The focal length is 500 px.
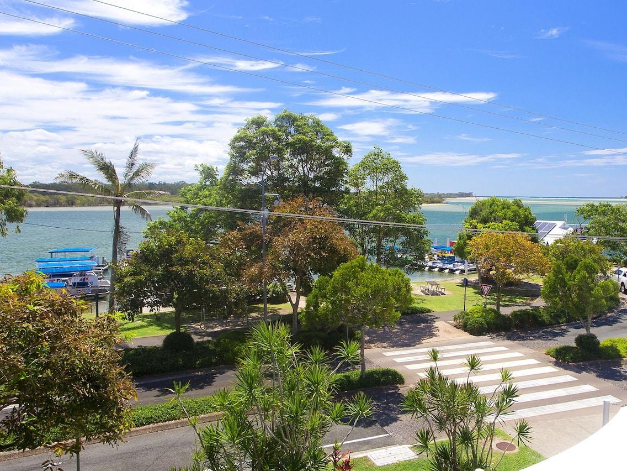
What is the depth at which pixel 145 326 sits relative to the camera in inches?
1020

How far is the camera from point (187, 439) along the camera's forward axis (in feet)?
44.9

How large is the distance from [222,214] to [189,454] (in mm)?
19476

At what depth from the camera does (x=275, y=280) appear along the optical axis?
72.3ft

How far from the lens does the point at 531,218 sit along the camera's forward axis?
1623 inches

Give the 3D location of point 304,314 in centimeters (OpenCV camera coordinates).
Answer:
(-20, 271, 1761)

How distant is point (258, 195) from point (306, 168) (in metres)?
3.29

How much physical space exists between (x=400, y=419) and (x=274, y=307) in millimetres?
16412

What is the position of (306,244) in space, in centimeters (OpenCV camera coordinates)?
(-17, 35, 2029)

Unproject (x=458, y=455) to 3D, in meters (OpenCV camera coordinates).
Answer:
(2.58, 3.86, 8.60)

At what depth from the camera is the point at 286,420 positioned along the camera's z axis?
22.3 ft

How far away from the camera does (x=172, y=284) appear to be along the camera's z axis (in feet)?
64.8

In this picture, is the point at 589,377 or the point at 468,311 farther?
the point at 468,311

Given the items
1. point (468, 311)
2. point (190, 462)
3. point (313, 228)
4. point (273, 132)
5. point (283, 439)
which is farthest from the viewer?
point (273, 132)

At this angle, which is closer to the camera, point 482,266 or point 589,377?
point 589,377

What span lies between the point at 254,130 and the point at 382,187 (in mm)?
8263

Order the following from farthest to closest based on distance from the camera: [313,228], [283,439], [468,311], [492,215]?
1. [492,215]
2. [468,311]
3. [313,228]
4. [283,439]

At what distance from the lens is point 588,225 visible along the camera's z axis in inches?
1552

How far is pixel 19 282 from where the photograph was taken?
333 inches

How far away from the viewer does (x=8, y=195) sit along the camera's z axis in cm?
2284

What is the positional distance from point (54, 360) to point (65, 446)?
59.0 inches

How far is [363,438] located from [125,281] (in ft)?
36.5

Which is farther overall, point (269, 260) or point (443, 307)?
point (443, 307)
